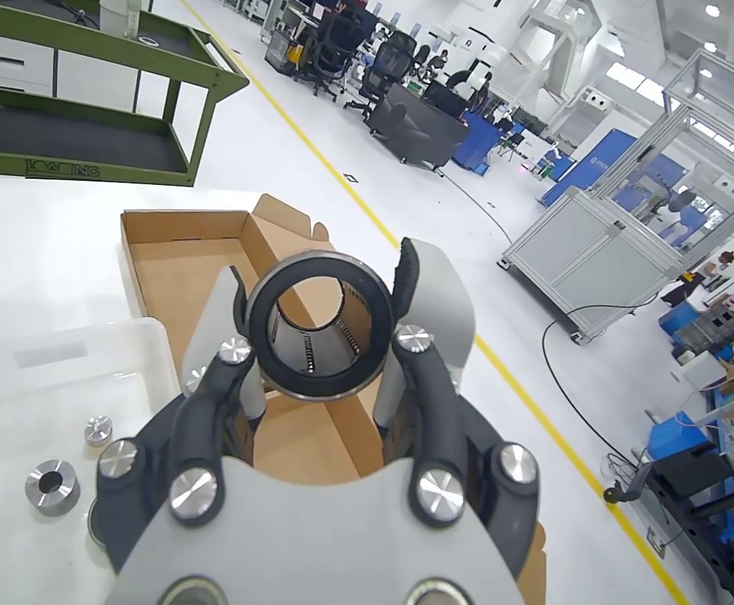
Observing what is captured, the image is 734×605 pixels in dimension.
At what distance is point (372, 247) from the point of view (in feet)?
6.789

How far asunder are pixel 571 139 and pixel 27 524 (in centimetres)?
867.8

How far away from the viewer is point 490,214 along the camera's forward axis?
4174mm

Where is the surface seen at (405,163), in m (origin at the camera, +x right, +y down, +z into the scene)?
(0.448, -1.631, 3.771)

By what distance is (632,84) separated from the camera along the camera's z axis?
6.155 m

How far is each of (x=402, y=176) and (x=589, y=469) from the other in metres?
2.792

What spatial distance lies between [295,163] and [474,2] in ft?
19.951

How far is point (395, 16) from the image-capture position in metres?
6.188

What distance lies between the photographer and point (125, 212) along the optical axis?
444 mm

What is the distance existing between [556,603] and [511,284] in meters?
2.181

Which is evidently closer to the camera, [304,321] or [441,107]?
[304,321]

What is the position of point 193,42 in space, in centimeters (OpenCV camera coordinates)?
(-49.4, -74.3, 80.2)

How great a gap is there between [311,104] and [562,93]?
222.26 inches

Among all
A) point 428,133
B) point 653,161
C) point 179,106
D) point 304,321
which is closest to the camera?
point 304,321

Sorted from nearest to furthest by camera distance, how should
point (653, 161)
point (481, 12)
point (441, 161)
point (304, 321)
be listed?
point (304, 321) < point (653, 161) < point (441, 161) < point (481, 12)

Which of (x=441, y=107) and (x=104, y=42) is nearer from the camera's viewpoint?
(x=104, y=42)

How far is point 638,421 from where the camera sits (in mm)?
2395

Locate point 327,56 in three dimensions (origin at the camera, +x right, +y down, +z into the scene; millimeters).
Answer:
(-472, -2969, 3592)

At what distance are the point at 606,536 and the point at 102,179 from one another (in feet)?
7.686

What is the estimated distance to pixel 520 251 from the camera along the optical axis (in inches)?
118.04

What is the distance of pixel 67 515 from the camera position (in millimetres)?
288

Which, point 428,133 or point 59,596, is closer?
point 59,596

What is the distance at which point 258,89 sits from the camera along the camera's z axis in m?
2.941
